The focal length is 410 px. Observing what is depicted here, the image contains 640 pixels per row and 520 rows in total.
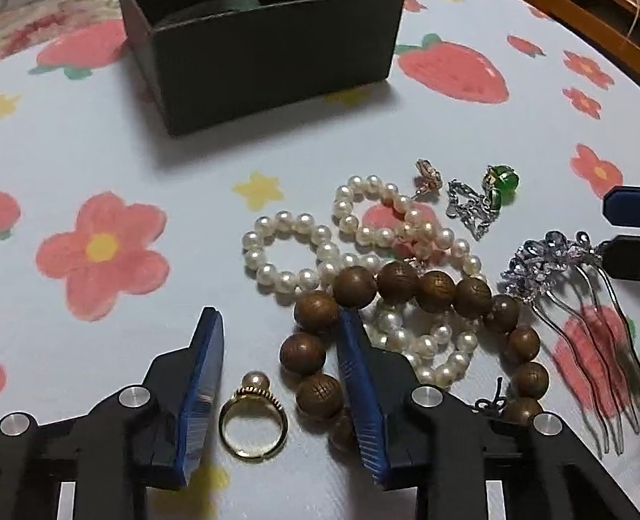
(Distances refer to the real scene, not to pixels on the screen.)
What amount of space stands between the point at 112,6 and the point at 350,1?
1038mm

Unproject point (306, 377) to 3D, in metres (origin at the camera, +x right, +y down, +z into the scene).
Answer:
(-0.004, 0.036, 0.122)

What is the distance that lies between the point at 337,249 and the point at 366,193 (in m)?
0.033

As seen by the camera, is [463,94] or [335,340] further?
[463,94]

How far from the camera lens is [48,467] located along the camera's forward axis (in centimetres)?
6.1

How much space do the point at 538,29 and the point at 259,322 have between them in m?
0.374

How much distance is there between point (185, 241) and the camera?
5.80 inches

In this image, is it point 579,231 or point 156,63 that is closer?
point 156,63

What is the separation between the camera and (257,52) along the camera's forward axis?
6.25 inches

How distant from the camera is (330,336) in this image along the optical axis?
0.132m

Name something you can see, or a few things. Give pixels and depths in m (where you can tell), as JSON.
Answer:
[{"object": "strawberry-and-flower cloth", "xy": [16, 231], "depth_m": 0.139}, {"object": "pearl strand", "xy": [326, 252]}, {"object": "chain", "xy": [499, 185]}, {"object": "black open box", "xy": [259, 28], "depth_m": 0.150}, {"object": "gold pearl ring", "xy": [253, 417]}, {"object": "small earring", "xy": [430, 173], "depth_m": 0.169}]

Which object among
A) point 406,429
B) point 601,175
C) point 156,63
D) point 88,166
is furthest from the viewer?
point 601,175

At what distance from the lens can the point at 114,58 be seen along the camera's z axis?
8.32 inches

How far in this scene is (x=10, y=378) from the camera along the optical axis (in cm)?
10.8

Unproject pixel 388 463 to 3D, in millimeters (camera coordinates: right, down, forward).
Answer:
(13, 38, 68)

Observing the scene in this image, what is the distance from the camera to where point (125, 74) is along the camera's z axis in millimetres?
202

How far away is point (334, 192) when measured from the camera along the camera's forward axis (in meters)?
0.167

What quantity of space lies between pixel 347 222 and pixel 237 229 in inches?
1.64
